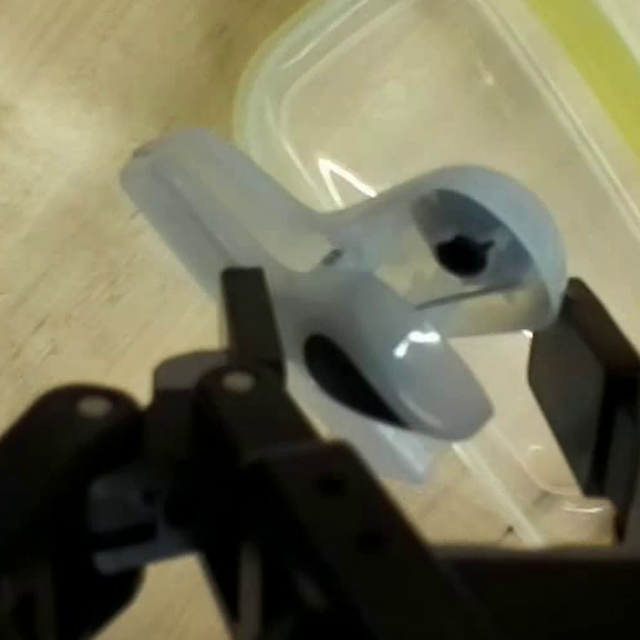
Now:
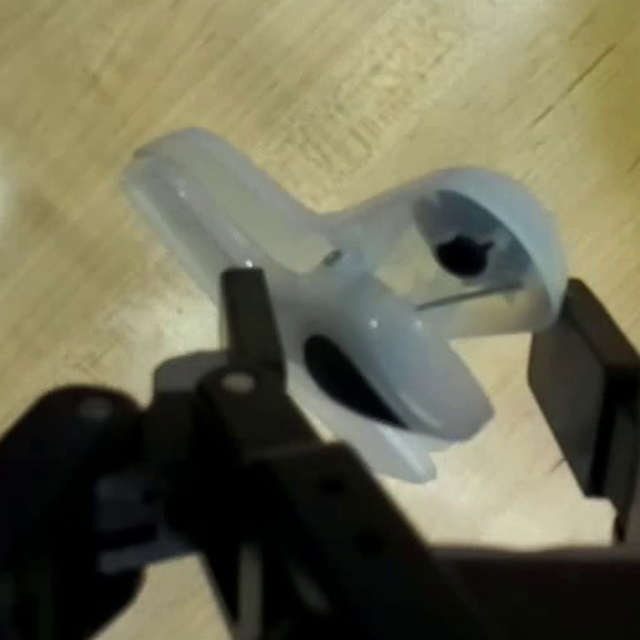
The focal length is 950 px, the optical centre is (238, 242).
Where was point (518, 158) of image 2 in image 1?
[125, 246]
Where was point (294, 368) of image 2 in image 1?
moved
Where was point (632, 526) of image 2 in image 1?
on the gripper
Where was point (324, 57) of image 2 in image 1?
out of view
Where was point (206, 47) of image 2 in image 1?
out of view
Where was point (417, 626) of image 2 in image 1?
on the gripper
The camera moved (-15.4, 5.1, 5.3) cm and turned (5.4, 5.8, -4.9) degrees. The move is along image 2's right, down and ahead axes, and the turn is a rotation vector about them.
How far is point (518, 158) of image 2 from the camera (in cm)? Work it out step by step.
In image 1: (125, 246)
Lens distortion: small
Corrected for the turn = (125, 246) rotated by (-5.4, -5.8, 4.9) degrees = (21, 323)
Disparity in x = 21 − 518 = -497 px
Pixels from centre = 21 − 238 = -217 px
Depth = (focal length × move right − pixels from centre × move ahead) / disparity = (950 × (-15.4) − (-217) × 5.3) / (-497) = (-14630 − (-1150.1)) / (-497) = -13479.9 / (-497) = 27.1 cm
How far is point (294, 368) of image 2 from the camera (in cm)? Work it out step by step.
In image 1: it moved, so can't triangulate
Depth by eye ≈ 17.9 cm
